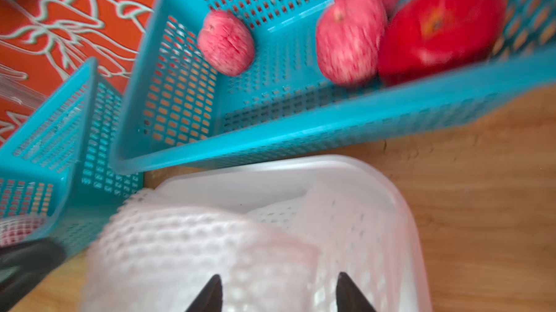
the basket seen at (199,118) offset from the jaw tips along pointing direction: 21.8 cm
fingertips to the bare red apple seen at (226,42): 27.3 cm
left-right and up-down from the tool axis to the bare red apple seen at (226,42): 7.3 cm left; 10.2 cm up
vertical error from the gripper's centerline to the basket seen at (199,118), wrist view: 1.7 cm up
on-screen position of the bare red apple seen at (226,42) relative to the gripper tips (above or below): above
